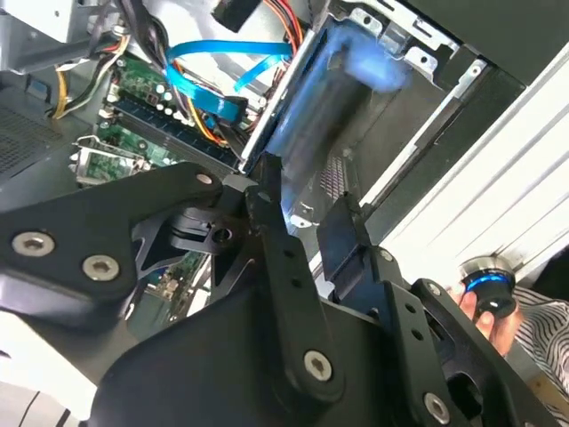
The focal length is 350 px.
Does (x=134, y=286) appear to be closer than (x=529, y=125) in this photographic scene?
Yes

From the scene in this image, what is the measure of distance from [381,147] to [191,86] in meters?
0.18

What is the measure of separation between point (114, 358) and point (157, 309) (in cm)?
40.0

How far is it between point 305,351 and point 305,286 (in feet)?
0.06

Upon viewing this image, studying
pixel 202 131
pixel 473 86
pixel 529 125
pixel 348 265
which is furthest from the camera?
pixel 529 125

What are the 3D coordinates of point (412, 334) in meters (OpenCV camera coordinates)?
(0.031, 0.029, 0.084)

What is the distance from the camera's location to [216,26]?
1.074ft

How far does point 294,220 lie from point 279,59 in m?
0.12

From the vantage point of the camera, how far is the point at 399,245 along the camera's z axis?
445 mm

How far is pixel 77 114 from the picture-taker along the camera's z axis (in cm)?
37.8

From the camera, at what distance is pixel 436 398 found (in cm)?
6.8

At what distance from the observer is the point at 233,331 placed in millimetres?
70

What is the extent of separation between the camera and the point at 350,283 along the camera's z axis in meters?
0.12

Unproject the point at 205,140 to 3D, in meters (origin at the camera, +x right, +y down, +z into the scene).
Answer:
(-0.077, -0.072, 0.354)

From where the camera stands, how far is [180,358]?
0.06m

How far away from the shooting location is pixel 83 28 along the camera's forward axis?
262 mm

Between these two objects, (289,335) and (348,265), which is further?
(348,265)

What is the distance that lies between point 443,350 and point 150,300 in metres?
0.40

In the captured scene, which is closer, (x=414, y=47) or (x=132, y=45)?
(x=414, y=47)

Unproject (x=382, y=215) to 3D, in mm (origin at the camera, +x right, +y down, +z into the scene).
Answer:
(61, 2, 216)

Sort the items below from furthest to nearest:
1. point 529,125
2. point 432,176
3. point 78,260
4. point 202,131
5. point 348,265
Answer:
1. point 529,125
2. point 202,131
3. point 432,176
4. point 348,265
5. point 78,260

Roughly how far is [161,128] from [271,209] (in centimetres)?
26.8

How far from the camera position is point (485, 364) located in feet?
0.30
